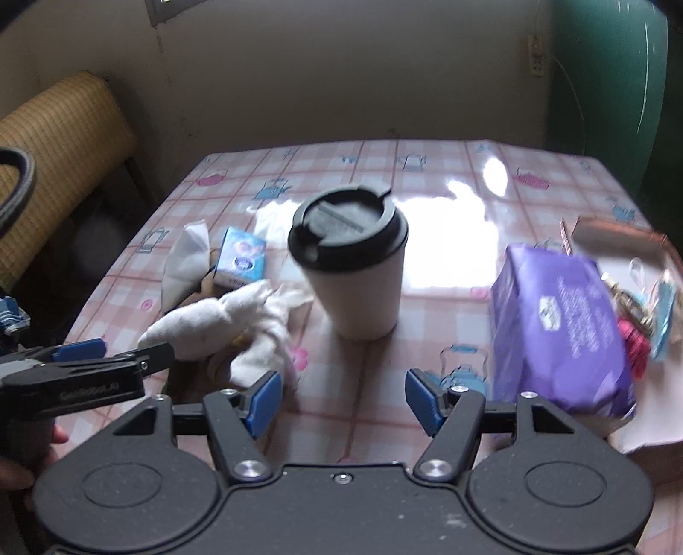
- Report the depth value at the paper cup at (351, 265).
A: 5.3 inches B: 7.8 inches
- B
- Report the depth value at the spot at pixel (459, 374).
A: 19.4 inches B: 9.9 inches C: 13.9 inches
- B
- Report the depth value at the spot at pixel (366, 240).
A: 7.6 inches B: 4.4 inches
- A
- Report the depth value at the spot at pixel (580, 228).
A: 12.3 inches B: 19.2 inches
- A
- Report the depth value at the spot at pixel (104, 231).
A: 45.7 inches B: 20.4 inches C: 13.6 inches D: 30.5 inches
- A
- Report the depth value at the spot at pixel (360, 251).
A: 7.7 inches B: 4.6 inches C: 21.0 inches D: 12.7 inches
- A
